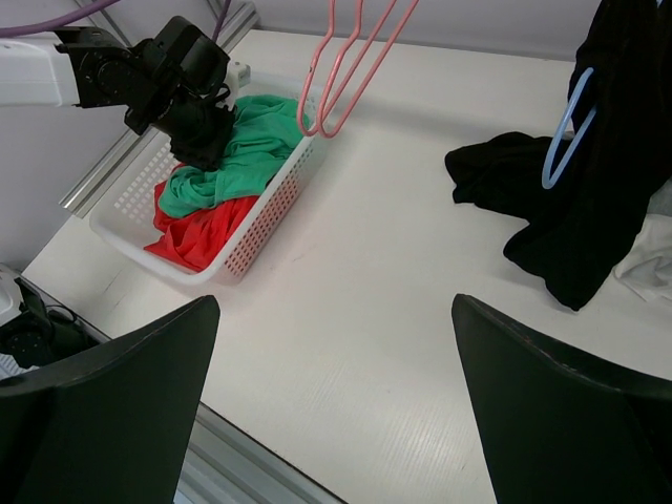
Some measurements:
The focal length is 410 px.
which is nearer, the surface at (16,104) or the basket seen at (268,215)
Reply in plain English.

The surface at (16,104) is closer to the camera.

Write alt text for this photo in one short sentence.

A robot arm reaches toward folded fabrics on a white table, with dark gripper fingers in the foreground.

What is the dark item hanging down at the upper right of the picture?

It is a piece of black fabric, possibly a garment.

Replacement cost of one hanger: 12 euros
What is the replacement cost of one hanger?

12 euros

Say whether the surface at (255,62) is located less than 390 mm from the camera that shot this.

no

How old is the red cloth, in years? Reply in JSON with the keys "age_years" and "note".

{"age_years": null, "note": "The cloth's age can't be told from the photo."}

